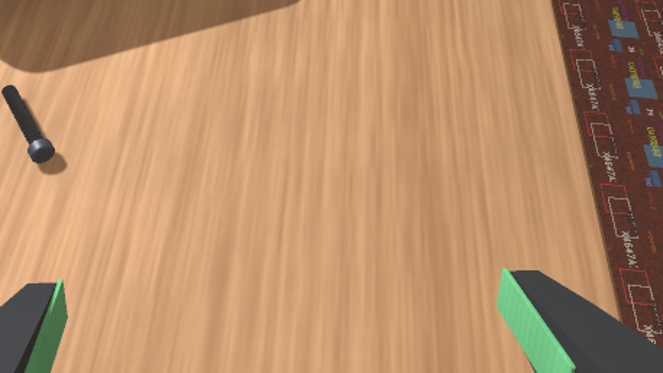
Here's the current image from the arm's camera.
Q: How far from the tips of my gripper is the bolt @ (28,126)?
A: 16.7 cm
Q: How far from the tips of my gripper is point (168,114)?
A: 15.9 cm
